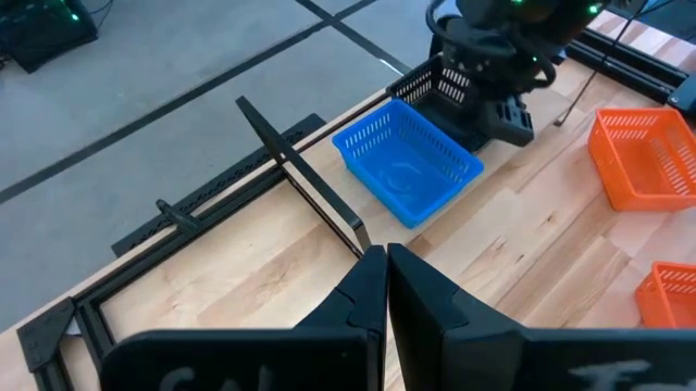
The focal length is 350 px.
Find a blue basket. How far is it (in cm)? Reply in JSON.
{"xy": [414, 167], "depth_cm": 49.1}
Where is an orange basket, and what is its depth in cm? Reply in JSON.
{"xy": [642, 142], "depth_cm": 53.9}
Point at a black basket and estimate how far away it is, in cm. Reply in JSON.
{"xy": [431, 87], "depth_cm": 60.5}
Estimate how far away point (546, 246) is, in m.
0.462
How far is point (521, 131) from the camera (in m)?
0.361
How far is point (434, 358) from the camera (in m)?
0.062
